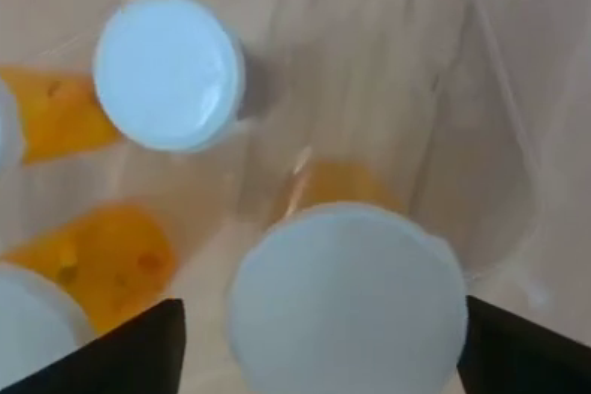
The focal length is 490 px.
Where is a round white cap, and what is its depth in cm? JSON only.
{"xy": [169, 62], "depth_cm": 7.9}
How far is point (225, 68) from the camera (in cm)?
7.8
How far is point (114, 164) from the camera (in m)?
0.155
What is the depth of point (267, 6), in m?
0.137
